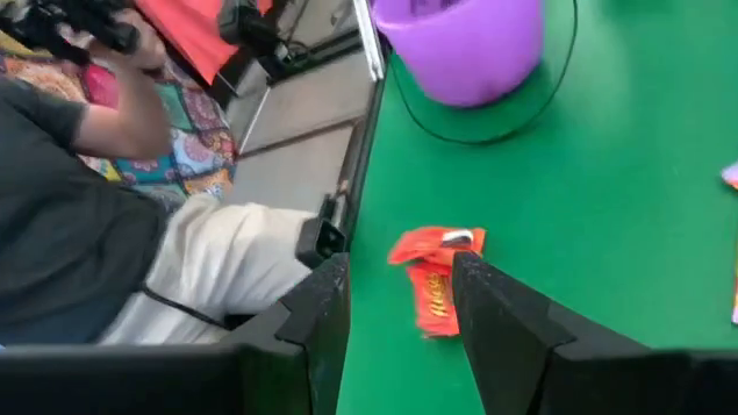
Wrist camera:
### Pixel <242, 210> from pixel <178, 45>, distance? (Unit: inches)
That's roughly 96.0 in.

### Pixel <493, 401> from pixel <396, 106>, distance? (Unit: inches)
That's roughly 18.8 in.

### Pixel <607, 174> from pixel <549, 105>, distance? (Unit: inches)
That's roughly 4.3 in.

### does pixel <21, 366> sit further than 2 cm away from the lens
yes

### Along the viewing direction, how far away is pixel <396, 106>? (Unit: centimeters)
That's 52.1 cm.

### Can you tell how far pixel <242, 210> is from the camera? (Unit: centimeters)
76.6 cm.

